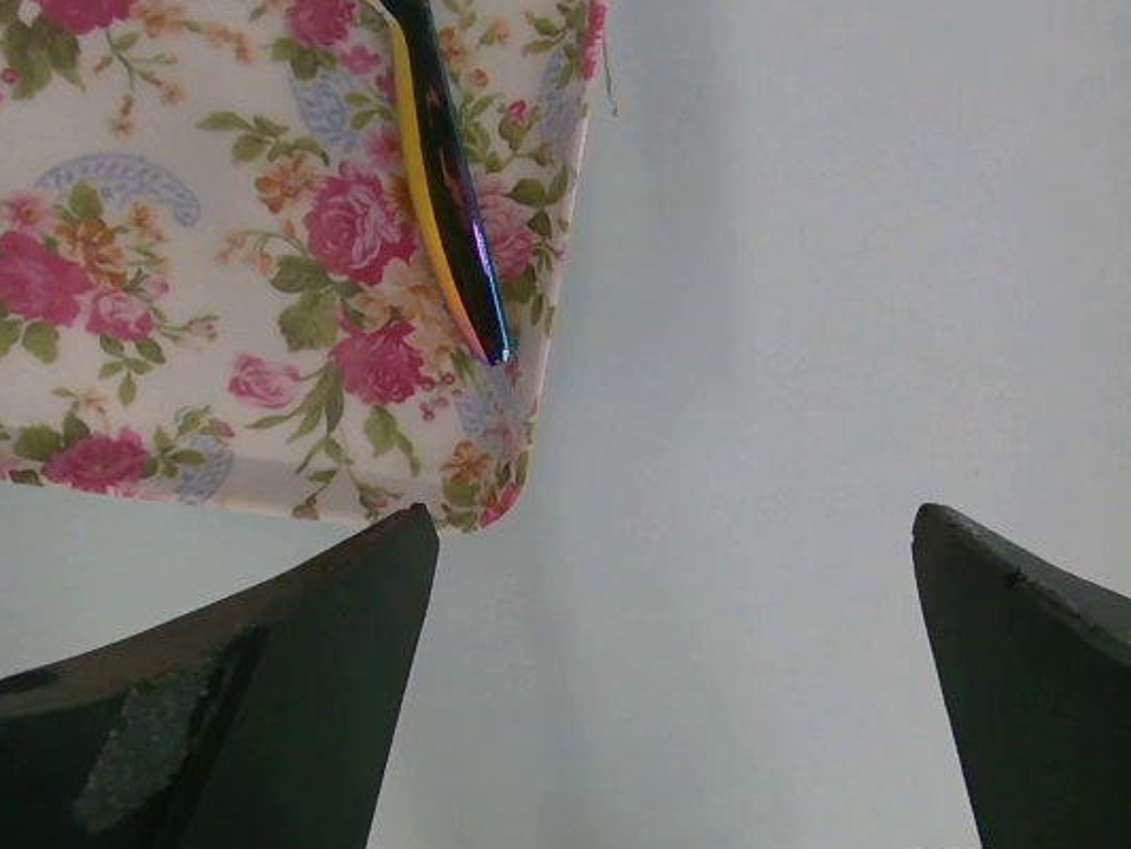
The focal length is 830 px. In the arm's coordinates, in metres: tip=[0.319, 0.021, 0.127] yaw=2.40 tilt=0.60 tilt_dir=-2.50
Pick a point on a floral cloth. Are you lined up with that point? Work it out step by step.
Floral cloth: pixel (185, 251)
Going straight down, the gripper lands at: (628, 375)
Offset right in the image ≈ -0.123 m
Offset up in the image ≈ 0.042 m
Image right, in the arm's axes = (cos(yaw), sin(yaw)) = (cos(2.40), sin(2.40)) = (-0.737, 0.675)
Image up, in the arm's axes = (-sin(yaw), cos(yaw)) = (-0.675, -0.737)
Move = offset right * image right + offset up * image up = -0.123 * (-0.737, 0.675) + 0.042 * (-0.675, -0.737) = (0.062, -0.114) m
Goal = tip + move = (0.319, 0.021) + (0.062, -0.114) = (0.381, -0.093) m
Length of the move = sqrt(0.062^2 + (-0.114)^2) = 0.130 m
Lined up (within 0.02 m)? 0.130 >= 0.02, so no
